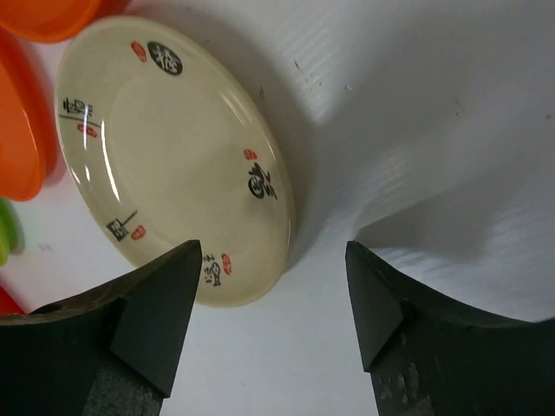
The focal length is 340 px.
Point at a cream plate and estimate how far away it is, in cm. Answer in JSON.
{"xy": [174, 160], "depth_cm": 18.1}
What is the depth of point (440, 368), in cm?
6.0
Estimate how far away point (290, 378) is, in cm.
22.4
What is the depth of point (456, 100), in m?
0.108
